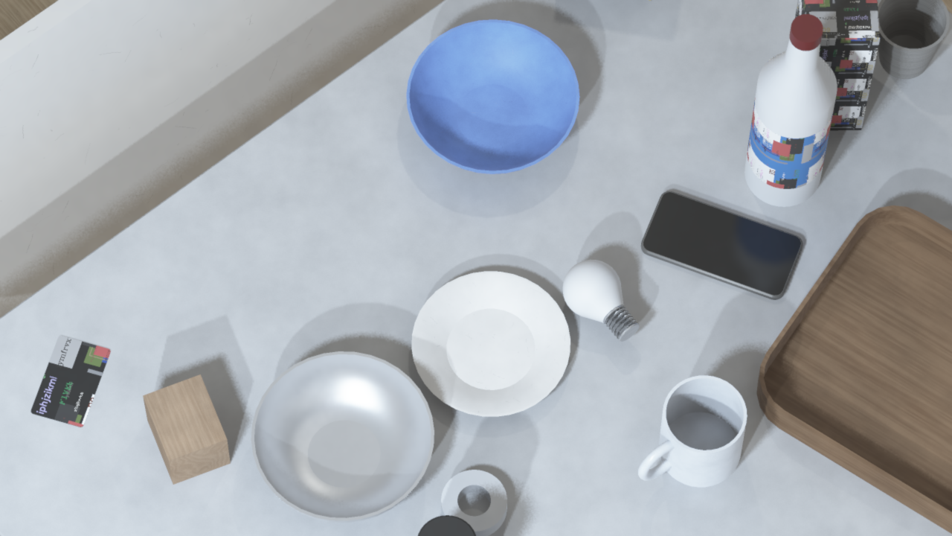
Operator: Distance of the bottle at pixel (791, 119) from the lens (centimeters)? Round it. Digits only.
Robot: 373
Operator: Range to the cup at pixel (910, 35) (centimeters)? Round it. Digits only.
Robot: 398
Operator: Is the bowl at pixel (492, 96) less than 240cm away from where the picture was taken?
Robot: no
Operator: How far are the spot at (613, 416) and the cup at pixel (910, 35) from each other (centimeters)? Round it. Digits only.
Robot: 52
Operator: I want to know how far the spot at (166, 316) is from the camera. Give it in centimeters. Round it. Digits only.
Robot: 385
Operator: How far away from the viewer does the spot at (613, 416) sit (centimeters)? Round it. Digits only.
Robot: 380
